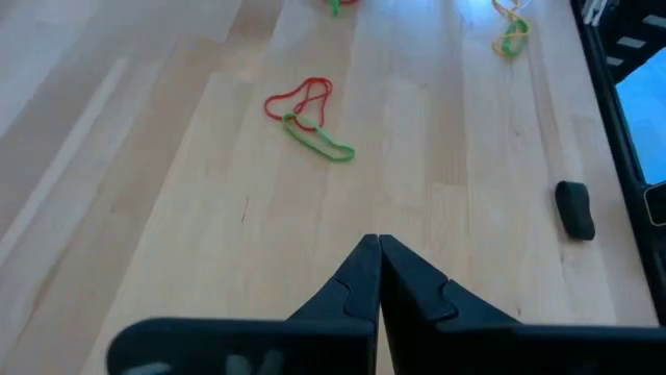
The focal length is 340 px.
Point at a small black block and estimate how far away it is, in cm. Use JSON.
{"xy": [572, 197], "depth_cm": 33.8}
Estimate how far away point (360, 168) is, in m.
0.332
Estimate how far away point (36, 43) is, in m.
0.334
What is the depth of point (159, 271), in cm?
26.1
